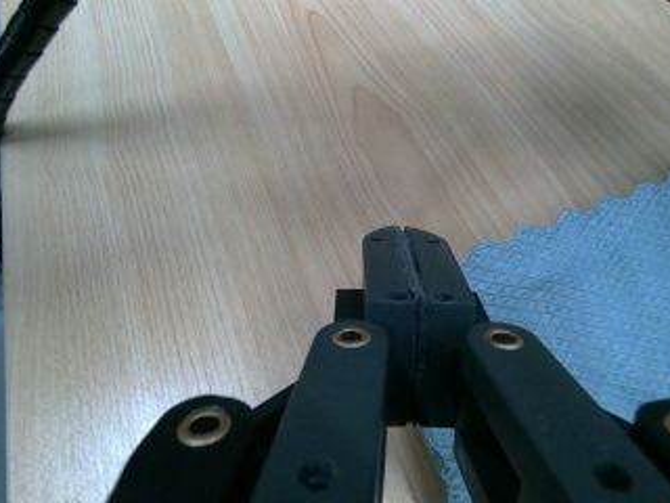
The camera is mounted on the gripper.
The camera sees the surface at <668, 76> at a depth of 21 cm.
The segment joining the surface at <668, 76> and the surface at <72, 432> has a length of 28 cm.
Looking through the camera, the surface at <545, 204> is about 17 cm away.
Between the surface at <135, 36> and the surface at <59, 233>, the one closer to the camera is the surface at <59, 233>.
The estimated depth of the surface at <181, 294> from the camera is 15 cm.
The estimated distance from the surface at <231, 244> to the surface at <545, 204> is 11 cm.
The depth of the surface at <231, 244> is 16 cm.
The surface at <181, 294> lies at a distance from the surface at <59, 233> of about 5 cm.
